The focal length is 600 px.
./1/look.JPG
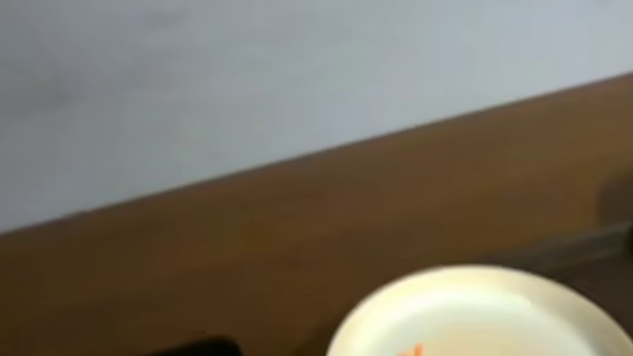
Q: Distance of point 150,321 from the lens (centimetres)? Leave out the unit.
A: 47.7
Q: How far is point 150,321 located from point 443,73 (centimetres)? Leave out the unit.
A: 37.2
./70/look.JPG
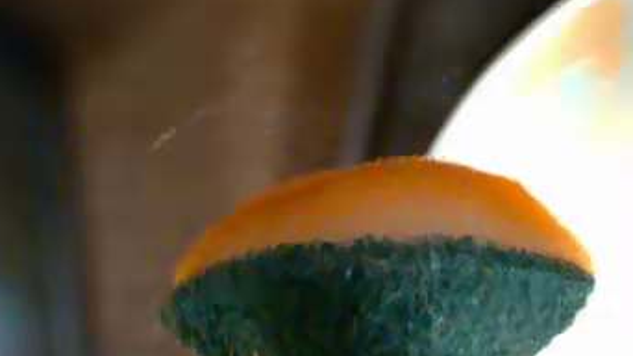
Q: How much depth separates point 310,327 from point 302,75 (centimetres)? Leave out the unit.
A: 9.0
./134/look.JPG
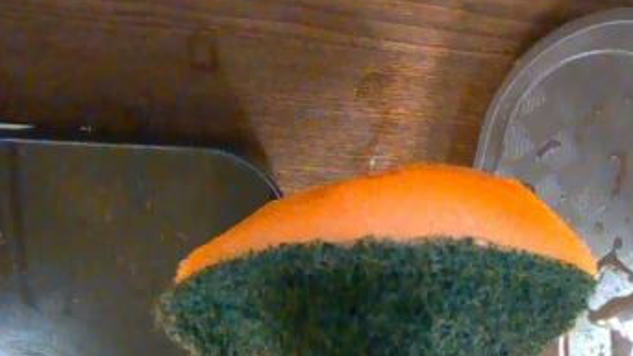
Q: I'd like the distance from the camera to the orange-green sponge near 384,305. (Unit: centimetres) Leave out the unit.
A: 7.0
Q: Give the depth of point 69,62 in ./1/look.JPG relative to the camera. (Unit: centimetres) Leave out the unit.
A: 56.0
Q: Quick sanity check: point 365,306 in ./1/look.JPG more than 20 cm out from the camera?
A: Yep
